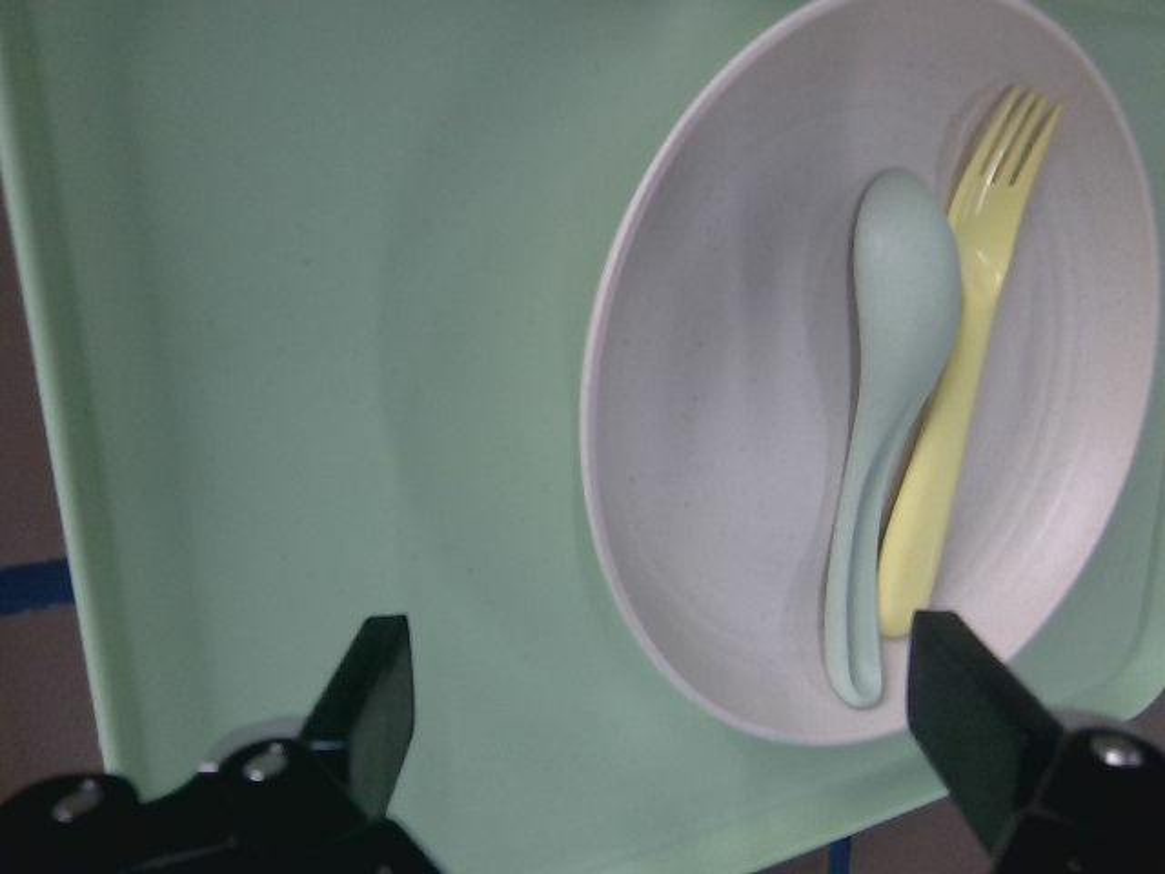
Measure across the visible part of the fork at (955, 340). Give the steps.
True size ≈ 15.6 cm
Edges: (880, 626), (1023, 89)
Size in the image = √((1023 - 880)² + (626 - 89)²) = 556 px
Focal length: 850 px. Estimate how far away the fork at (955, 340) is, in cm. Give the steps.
Distance from the camera = focal length · true size / size in the image = 850 · 15.6 / 556 = 23.8 cm
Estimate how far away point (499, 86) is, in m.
0.182
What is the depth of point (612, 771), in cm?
23.2
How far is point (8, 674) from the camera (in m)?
0.166
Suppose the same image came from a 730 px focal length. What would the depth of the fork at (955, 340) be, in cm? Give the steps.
Distance from the camera = focal length · true size / size in the image = 730 · 15.6 / 556 = 20.5 cm
